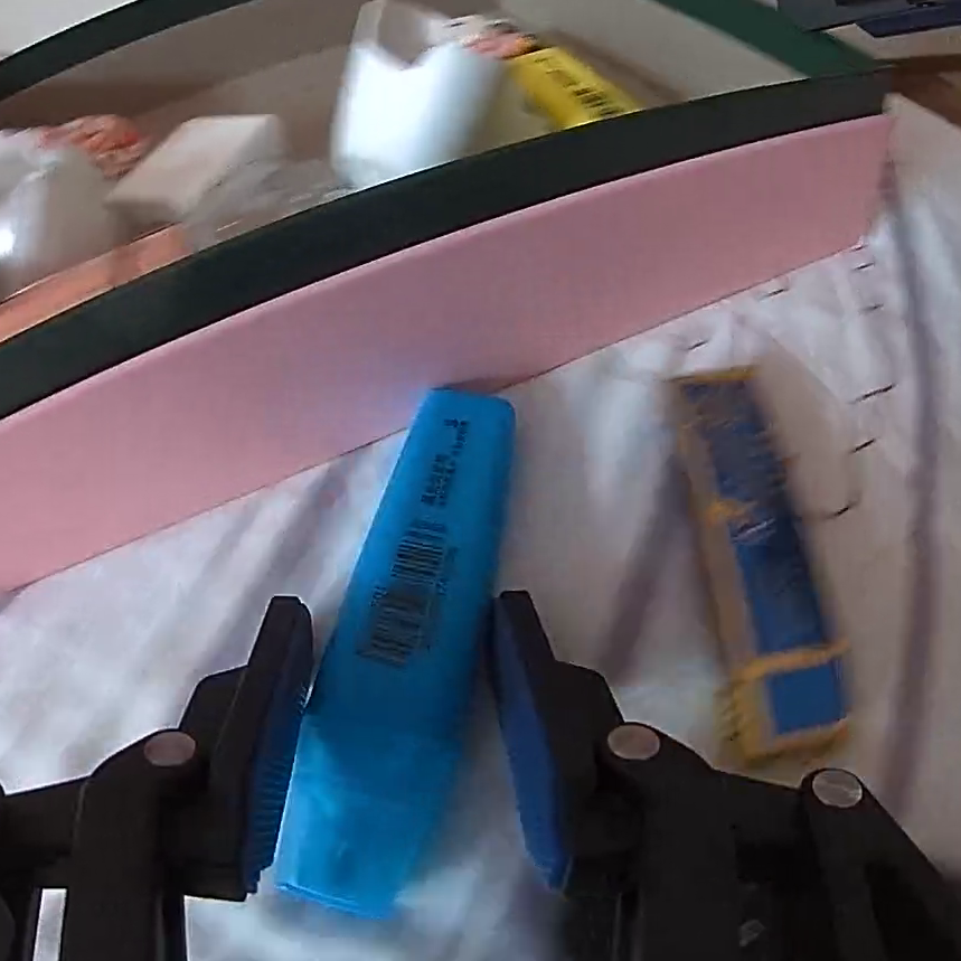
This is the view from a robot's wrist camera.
The blue highlighter at (386, 719) measures 24 millimeters across.
From the viewpoint of this photo, the blue highlighter at (386, 719) is 96 millimeters away.
